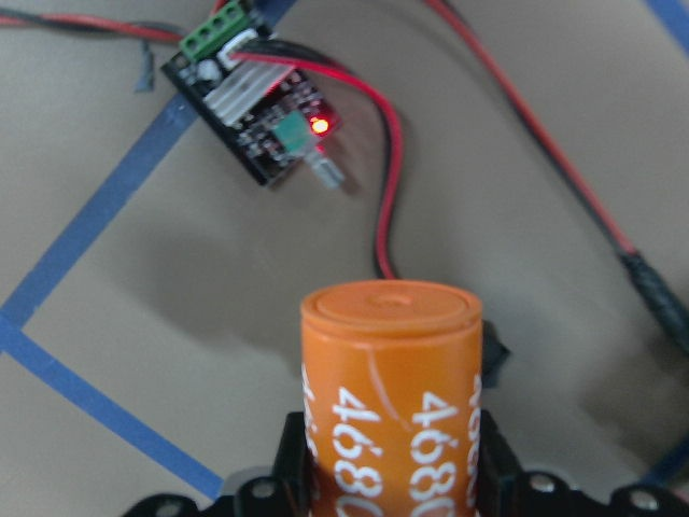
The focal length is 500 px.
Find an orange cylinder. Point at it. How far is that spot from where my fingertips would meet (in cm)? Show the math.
Where the fingertips would meet: at (386, 439), depth ≈ 16.0 cm
Orange cylinder: at (391, 347), depth ≈ 10.9 cm
Forward = object depth − fingertip depth = 10.9 − 16.0 = -5.1 cm
Right of the fingertips ≈ -0.3 cm
Down from the fingertips ≈ -3.9 cm
Distance = √(forward² + right² + down²) = √((-5.1)² + (-0.3)² + (-3.9)²) = 6.4 cm
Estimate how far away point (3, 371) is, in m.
0.18
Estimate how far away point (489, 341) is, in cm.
18.1
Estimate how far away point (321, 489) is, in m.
0.13
